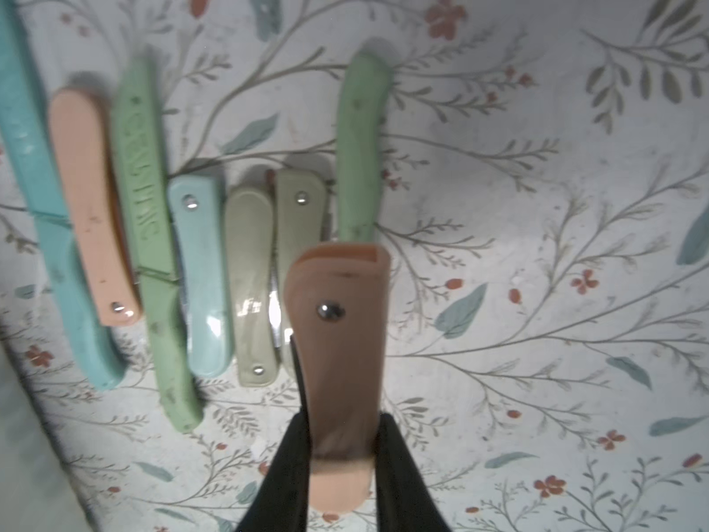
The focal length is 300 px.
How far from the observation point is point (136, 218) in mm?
131

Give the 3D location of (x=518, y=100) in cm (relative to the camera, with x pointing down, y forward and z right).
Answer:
(-6.2, 12.1, 6.6)

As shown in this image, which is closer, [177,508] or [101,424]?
[101,424]

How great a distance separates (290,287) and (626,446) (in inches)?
9.14

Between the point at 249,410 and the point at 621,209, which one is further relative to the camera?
the point at 249,410

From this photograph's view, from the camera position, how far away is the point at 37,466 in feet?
0.553

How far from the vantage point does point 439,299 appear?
0.493ft

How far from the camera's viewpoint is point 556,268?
0.145 m

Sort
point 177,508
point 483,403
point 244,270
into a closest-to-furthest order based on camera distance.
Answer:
point 244,270, point 483,403, point 177,508

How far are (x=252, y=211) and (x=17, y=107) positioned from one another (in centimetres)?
10.1

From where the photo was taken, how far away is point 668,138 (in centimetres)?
12.7

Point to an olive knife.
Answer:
(300, 207)

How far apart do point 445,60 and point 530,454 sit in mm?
207

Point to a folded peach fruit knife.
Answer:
(338, 322)

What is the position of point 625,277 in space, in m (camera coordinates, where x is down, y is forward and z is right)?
(0.005, 0.147, 0.131)

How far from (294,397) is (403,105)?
15.1 centimetres

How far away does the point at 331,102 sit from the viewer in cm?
12.2

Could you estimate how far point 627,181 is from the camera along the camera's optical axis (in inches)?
5.20

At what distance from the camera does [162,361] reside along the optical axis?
151 millimetres
